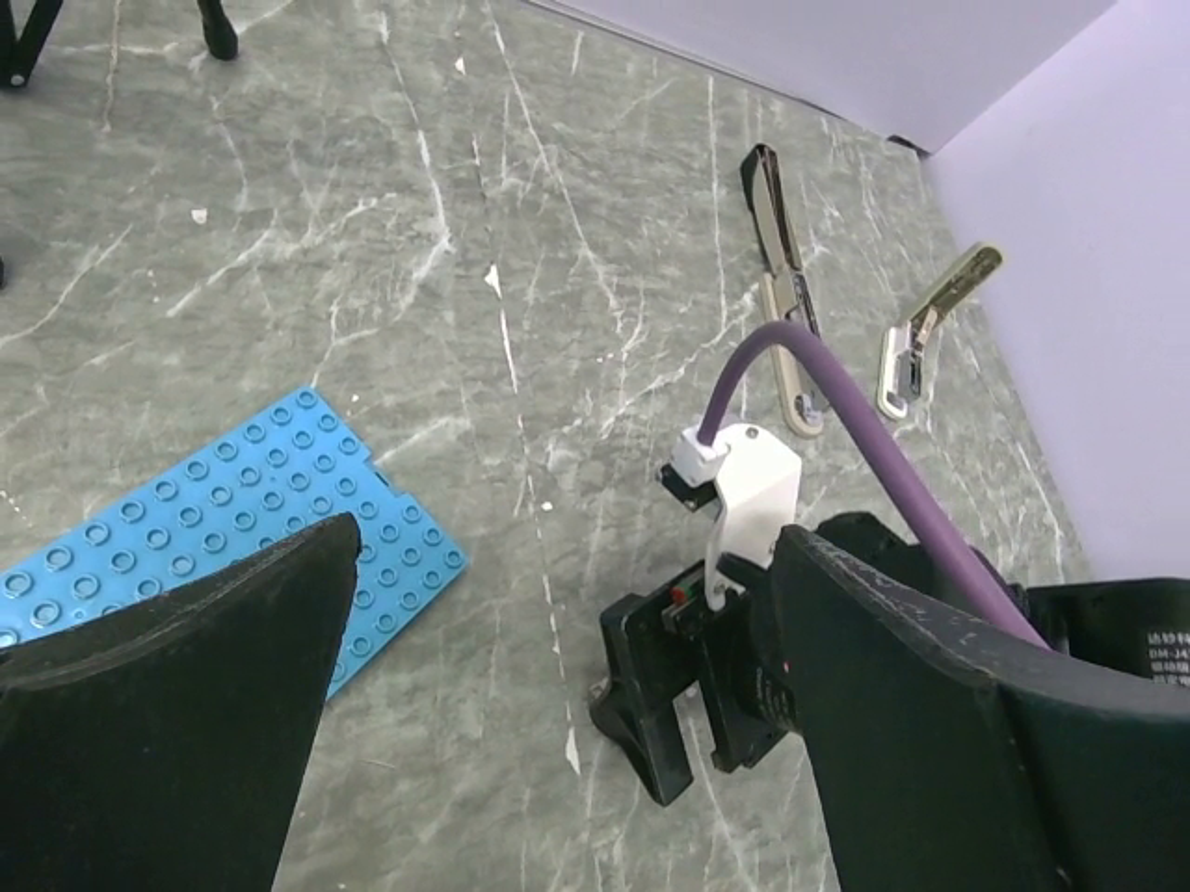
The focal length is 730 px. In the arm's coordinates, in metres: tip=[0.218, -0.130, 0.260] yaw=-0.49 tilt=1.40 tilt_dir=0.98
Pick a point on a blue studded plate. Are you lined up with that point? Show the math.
Blue studded plate: pixel (207, 539)
Going straight down, the gripper lands at: (321, 701)
Gap right in the picture: about -0.065 m
Gap up in the picture: about 0.062 m
Picture right, in the arm's axes = (cos(yaw), sin(yaw)) = (cos(-0.49), sin(-0.49)) = (0.882, -0.471)
Picture up, in the arm's axes = (-sin(yaw), cos(yaw)) = (0.471, 0.882)
Move = gap right * picture right + gap up * picture up = -0.065 * (0.882, -0.471) + 0.062 * (0.471, 0.882) = (-0.028, 0.085) m
Goal = tip + move = (0.218, -0.130) + (-0.028, 0.085) = (0.190, -0.045) m
Length of the move = sqrt((-0.028)^2 + 0.085^2) = 0.089 m
Lined up (within 0.02 m)? 0.089 >= 0.02, so no
